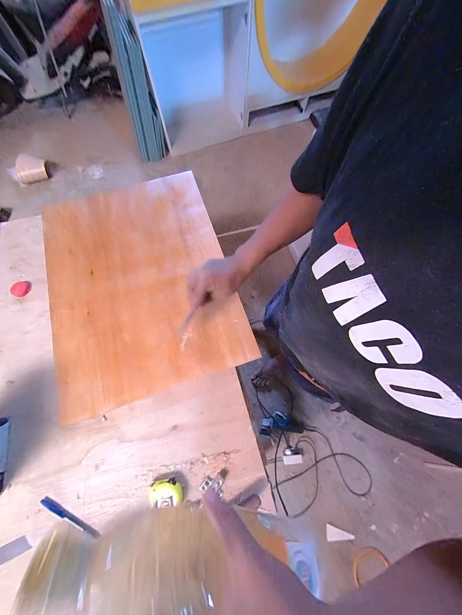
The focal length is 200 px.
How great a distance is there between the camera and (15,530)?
0.436 meters

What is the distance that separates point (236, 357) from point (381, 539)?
1468 mm

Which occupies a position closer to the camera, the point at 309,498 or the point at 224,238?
the point at 309,498

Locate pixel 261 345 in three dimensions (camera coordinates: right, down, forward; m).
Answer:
(0.204, 0.256, 1.367)

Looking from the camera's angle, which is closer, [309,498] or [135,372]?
[135,372]

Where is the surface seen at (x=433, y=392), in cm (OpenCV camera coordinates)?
(17.5, 7.4, 17.6)

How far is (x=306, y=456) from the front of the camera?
1.205 m

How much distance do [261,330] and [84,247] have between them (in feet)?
3.468

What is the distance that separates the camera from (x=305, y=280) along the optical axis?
282 millimetres

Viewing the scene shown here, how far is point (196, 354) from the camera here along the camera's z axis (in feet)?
1.774

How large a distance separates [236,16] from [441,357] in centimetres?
202.6

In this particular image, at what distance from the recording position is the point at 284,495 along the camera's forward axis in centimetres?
114.1

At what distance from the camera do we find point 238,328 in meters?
0.560

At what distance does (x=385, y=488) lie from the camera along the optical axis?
117.0 centimetres

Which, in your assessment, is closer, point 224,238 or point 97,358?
point 97,358

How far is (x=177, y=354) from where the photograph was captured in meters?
0.537

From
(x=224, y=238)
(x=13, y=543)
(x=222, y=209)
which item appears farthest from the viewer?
(x=222, y=209)

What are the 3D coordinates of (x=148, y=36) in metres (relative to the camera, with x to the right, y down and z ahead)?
(-0.517, -1.705, 1.276)

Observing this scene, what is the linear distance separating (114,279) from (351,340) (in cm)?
60.5

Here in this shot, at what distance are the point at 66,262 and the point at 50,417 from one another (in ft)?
1.407

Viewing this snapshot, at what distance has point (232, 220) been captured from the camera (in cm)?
187.6

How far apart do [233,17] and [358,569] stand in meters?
3.076

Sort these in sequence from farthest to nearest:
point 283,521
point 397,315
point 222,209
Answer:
point 222,209 → point 283,521 → point 397,315
